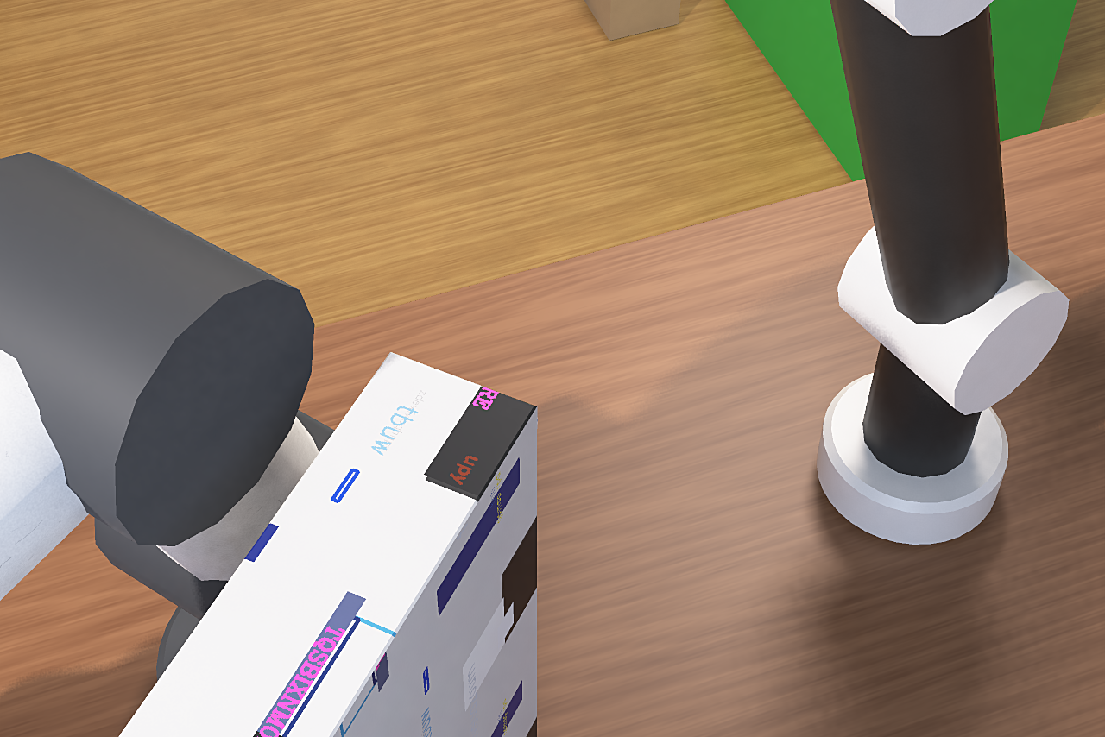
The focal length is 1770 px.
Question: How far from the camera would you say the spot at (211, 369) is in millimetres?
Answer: About 559 millimetres

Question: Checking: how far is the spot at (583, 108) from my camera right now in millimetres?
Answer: About 2090 millimetres

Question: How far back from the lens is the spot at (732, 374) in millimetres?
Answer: About 989 millimetres

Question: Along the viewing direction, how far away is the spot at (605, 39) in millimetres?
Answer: About 2173 millimetres

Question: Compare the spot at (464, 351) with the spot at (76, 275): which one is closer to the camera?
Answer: The spot at (76, 275)

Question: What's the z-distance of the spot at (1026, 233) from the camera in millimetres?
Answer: About 1062 millimetres

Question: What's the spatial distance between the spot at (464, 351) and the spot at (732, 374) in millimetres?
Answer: About 152 millimetres

